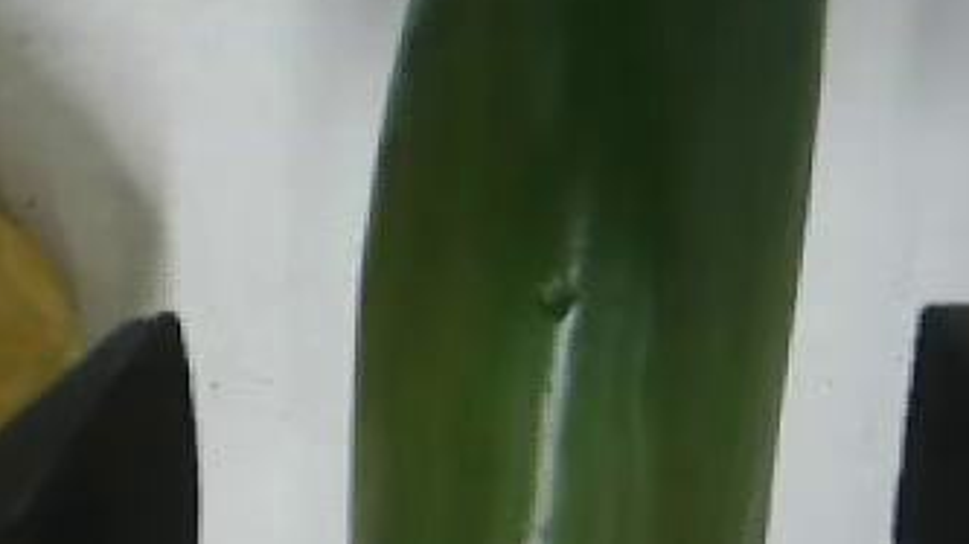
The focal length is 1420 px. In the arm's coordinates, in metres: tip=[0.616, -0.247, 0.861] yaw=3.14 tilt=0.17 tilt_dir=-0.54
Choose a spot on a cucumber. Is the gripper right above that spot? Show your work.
Cucumber: at (600, 225)
Spot straight below the gripper: (565, 330)
Error right in the image: about 0.003 m
Error up in the image: about 0.010 m
Image right, in the arm's axes = (cos(yaw), sin(yaw)) = (cos(3.14), sin(3.14)) = (-1.000, 0.002)
Image up, in the arm's axes = (-sin(yaw), cos(yaw)) = (-0.002, -1.000)
Move = error right * image right + error up * image up = 0.003 * (-1.000, 0.002) + 0.010 * (-0.002, -1.000) = (-0.003, -0.010) m
Goal = tip + move = (0.616, -0.247) + (-0.003, -0.010) = (0.613, -0.257) m
Length of the move = sqrt((-0.003)^2 + (-0.010)^2) = 0.010 m
Lined up (within 0.02 m)? 0.010 < 0.02, so yes
